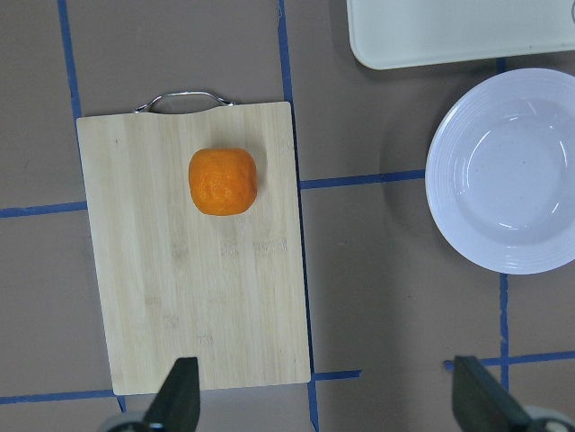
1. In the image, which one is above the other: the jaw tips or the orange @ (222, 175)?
the orange @ (222, 175)
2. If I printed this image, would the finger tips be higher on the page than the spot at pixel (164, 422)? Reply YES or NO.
YES
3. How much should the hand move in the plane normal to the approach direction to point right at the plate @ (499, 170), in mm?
right: 225 mm, up: 75 mm
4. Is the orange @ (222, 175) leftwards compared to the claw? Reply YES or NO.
YES
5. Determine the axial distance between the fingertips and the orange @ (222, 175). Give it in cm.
around 25.2 cm
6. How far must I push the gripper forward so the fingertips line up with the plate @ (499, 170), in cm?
around 32.8 cm
